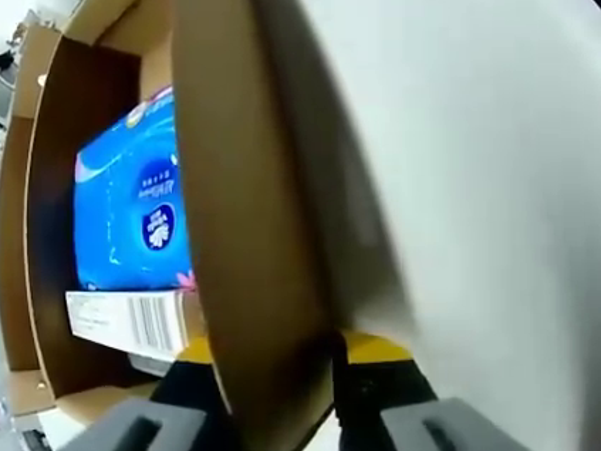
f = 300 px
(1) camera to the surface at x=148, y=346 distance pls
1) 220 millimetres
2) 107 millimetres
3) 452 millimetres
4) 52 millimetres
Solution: 2) 107 millimetres
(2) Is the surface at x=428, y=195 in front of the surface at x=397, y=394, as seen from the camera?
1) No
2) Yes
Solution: 1) No
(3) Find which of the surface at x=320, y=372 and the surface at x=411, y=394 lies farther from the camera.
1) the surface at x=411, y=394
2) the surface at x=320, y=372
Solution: 2) the surface at x=320, y=372
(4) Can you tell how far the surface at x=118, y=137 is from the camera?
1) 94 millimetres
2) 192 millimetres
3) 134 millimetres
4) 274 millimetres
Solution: 3) 134 millimetres
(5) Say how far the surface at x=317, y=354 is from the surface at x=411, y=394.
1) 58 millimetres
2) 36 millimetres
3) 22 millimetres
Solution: 1) 58 millimetres
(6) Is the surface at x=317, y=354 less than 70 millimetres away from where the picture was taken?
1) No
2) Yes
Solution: 1) No
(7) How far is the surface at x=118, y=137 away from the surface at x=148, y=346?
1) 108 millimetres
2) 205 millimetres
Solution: 1) 108 millimetres
